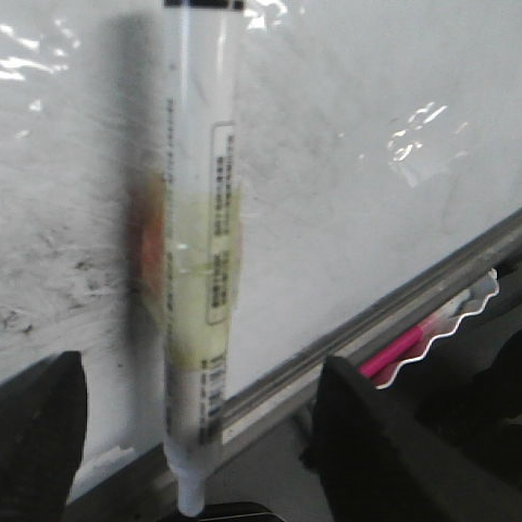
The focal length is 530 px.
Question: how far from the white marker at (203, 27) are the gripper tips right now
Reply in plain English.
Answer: Close to 2.9 inches.

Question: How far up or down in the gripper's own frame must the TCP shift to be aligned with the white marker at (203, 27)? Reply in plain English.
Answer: You'd move 2.9 inches up.

